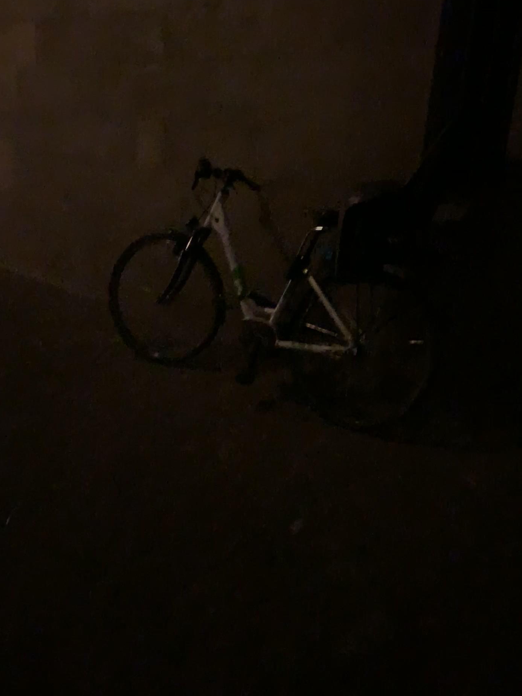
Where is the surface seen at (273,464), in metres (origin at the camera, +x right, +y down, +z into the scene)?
(0.05, 0.46, 2.42)

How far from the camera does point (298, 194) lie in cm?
308

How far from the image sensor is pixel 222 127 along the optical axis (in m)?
3.26

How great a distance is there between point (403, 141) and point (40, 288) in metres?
2.90

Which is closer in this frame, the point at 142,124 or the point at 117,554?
the point at 117,554

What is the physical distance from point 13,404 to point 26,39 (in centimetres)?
273

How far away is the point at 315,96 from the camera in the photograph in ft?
9.49

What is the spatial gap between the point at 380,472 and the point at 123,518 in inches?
39.2

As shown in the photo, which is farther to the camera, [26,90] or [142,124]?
[26,90]

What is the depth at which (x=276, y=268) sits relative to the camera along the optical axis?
130 inches

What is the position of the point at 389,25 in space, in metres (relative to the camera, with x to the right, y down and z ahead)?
(0.56, -1.40, 2.60)

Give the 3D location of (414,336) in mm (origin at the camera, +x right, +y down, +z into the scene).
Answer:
(669, -49, 2624)

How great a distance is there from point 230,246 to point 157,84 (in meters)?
1.07

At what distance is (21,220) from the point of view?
465 cm

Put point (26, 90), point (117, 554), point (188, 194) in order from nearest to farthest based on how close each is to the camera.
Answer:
point (117, 554) → point (188, 194) → point (26, 90)

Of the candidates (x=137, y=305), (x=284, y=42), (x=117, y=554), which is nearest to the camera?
(x=117, y=554)

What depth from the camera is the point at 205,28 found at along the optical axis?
3.19m

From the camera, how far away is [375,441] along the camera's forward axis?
260 centimetres

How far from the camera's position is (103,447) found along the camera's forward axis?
2.50 meters

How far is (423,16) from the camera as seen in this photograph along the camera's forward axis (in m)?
2.51

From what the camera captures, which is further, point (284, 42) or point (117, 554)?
point (284, 42)

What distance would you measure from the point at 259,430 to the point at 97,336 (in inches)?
54.7

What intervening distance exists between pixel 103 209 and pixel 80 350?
114 centimetres
